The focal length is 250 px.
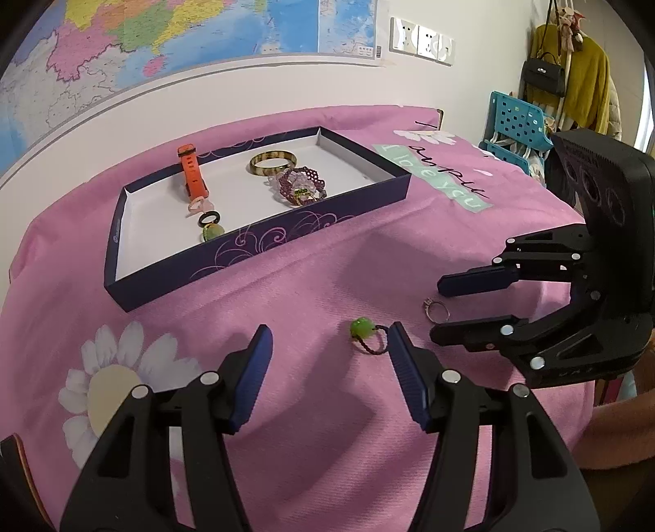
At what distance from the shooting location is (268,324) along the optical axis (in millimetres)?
155

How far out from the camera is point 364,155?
0.963 ft

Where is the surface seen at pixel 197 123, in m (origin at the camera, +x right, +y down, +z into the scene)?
(-0.208, -0.223, 0.314)

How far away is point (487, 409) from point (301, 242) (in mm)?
179

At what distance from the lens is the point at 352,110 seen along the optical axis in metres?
0.435

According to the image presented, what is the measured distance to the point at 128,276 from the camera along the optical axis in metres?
0.135

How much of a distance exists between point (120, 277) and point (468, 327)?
0.254m

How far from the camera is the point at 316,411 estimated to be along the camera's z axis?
0.118 metres

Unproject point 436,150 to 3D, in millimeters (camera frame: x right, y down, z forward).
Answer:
(188, -200, 384)

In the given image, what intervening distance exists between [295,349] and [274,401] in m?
0.035

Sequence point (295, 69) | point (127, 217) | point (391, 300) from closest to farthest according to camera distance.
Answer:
point (391, 300)
point (127, 217)
point (295, 69)

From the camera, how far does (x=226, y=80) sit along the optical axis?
291 millimetres

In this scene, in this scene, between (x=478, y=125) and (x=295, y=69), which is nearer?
(x=295, y=69)

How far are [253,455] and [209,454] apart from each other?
7.4cm

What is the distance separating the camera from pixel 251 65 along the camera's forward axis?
295mm

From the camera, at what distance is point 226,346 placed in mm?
141

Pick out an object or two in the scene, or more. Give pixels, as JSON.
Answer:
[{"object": "green bead ring", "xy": [366, 335]}]

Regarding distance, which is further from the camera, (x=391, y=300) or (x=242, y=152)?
(x=242, y=152)
